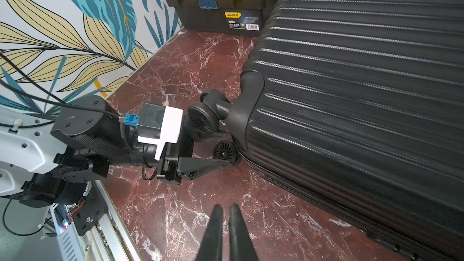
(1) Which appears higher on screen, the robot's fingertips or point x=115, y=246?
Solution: the robot's fingertips
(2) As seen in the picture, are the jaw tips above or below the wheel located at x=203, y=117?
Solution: below
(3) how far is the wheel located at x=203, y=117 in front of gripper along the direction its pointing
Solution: 15 cm
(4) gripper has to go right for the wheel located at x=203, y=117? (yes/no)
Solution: no
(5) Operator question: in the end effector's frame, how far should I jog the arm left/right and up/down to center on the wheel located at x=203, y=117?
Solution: left by 3 cm, then down by 3 cm
